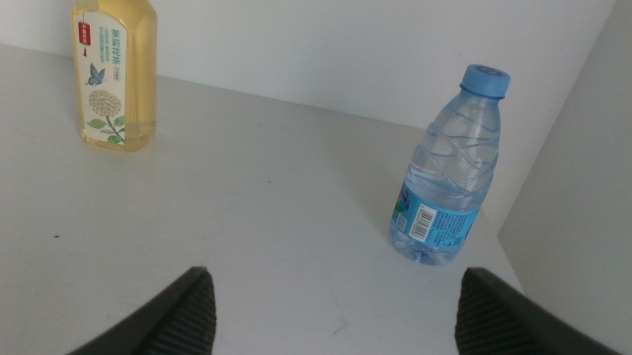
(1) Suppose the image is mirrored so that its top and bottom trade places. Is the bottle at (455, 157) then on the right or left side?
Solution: Right.
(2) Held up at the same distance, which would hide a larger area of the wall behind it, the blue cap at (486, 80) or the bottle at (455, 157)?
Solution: The bottle.
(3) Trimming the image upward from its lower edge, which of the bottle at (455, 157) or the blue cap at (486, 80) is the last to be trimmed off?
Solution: The blue cap.
